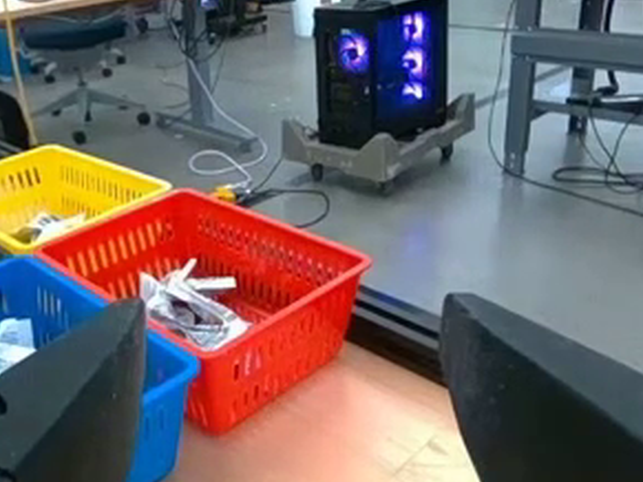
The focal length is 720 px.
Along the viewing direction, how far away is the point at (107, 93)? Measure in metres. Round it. 4.22 m
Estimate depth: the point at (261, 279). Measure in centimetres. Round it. 42 cm
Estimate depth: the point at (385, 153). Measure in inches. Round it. 109 in
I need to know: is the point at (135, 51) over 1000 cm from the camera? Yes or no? no
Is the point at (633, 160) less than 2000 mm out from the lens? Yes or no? no
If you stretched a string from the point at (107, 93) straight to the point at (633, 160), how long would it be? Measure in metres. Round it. 2.87 m
